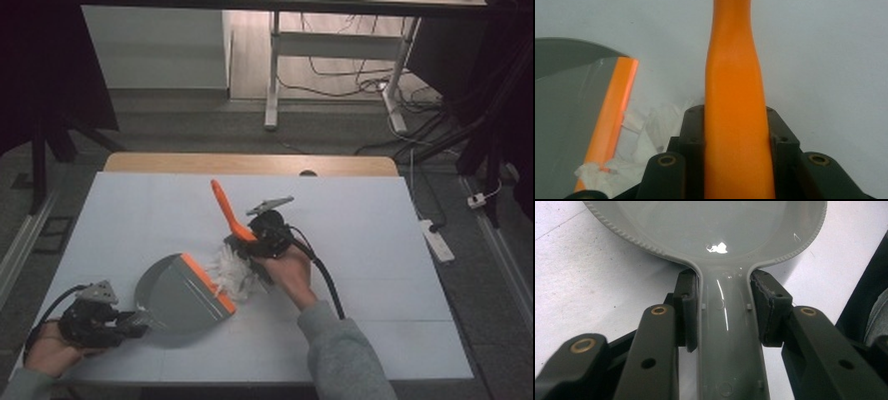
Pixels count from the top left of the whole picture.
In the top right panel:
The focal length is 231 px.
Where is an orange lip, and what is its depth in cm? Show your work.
Pixel: (607, 123)
Endpoints: (597, 162), (631, 58)
Size in the image = sqrt((631 - 597)**2 + (162 - 58)**2) = 109 px
Physical size ~ 9.1 cm
Depth = focal length * physical size / size in the image = 231 * 9.1 / 109 = 19.3 cm
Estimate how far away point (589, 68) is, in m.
0.207
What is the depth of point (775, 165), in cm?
7.7
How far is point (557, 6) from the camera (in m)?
0.257
